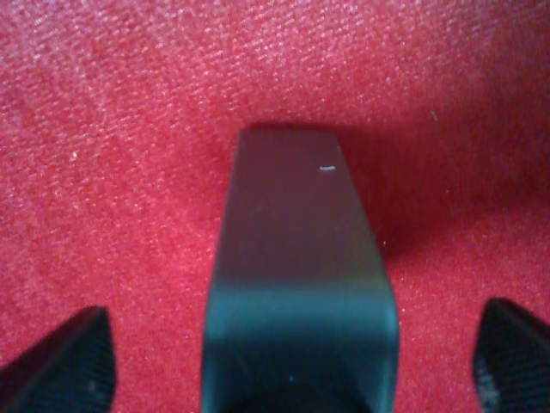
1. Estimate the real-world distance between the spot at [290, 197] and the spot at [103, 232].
100 mm
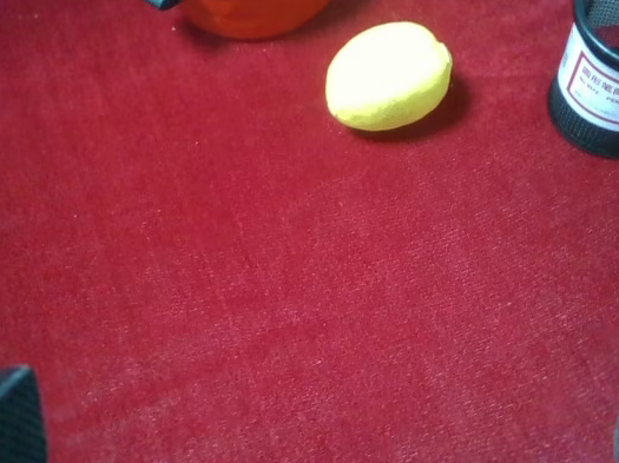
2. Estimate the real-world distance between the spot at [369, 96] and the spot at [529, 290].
151 mm
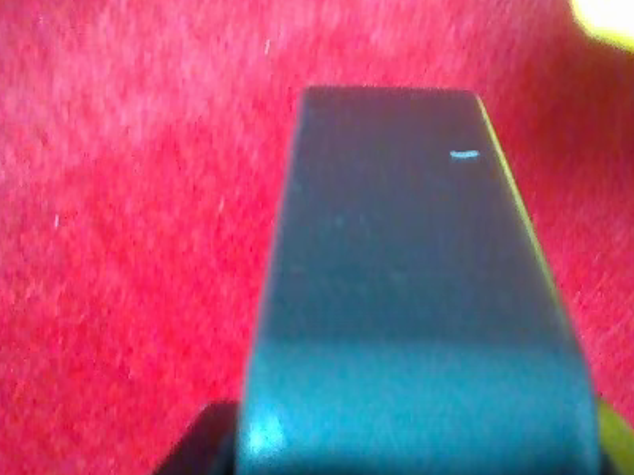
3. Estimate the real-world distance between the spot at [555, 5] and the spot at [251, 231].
126 mm
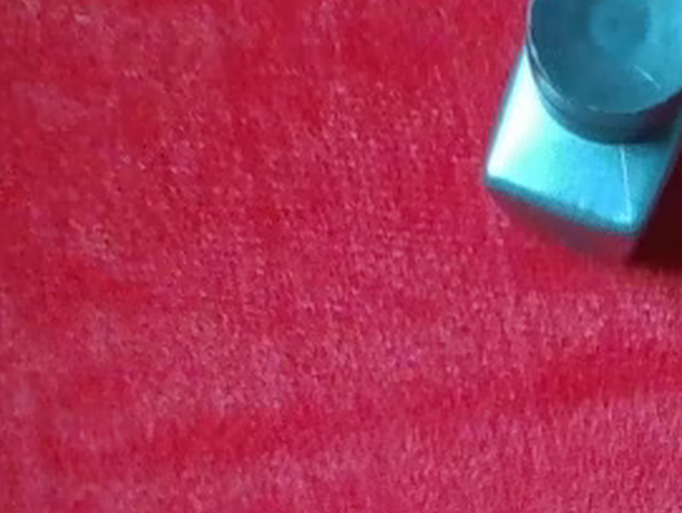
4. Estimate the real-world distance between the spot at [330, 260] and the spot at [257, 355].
31 mm
